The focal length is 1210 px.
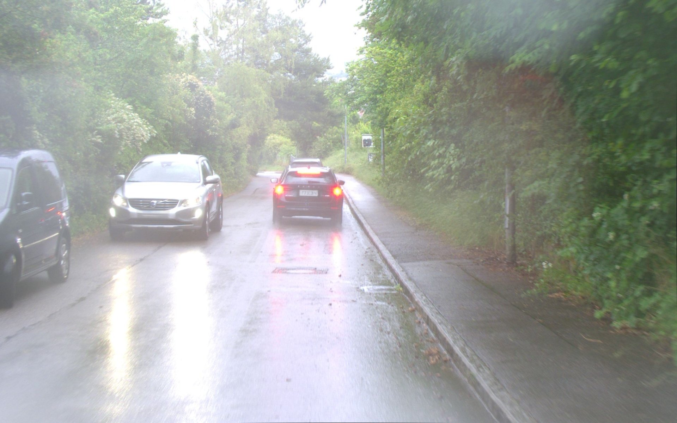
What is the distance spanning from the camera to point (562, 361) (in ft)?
29.2

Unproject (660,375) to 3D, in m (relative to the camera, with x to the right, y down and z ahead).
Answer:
(2.18, 1.13, 8.12)

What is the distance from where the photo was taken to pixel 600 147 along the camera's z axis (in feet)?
38.5

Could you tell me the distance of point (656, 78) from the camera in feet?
28.2

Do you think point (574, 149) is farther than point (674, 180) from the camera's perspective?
Yes

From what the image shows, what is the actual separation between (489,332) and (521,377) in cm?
230

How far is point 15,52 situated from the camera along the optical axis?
17301mm

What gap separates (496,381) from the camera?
8135mm

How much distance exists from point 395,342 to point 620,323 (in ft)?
6.62

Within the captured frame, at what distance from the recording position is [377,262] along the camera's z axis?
19961 millimetres

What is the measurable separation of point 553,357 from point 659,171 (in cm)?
244

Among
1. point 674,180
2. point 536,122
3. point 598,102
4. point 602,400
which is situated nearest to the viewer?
point 602,400

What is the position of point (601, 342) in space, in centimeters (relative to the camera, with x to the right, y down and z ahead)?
(217, 110, 990)

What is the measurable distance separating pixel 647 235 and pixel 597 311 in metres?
1.93

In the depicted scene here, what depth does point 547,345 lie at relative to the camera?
978cm

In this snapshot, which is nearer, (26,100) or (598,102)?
(598,102)

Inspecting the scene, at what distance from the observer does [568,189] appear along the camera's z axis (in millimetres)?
11412

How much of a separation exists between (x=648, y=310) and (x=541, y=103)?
15.5ft

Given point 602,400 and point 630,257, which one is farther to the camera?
point 630,257

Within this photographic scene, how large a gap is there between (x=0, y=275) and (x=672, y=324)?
286 inches

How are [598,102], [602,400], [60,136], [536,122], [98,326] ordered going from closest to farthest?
[602,400], [598,102], [98,326], [536,122], [60,136]

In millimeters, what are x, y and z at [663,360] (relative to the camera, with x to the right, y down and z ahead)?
(2365, 1099, 8741)

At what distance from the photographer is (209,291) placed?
15.0m
